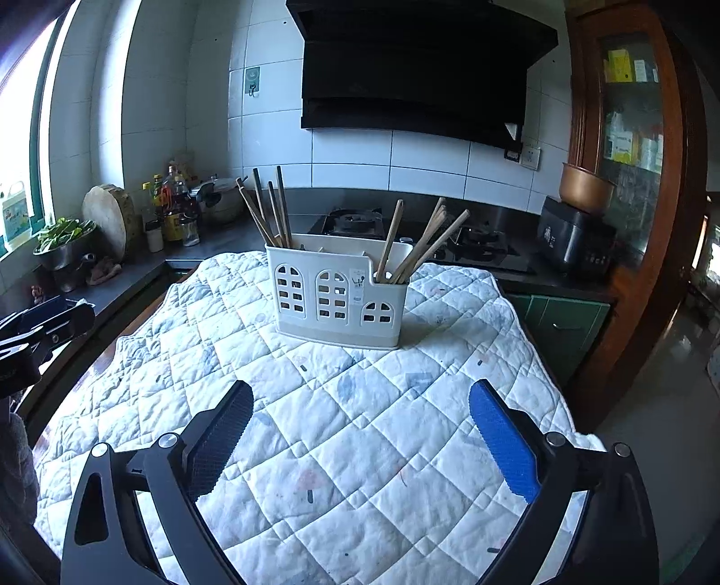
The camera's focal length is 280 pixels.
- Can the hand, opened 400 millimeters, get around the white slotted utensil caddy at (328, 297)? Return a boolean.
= true
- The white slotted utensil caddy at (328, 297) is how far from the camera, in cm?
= 36.9
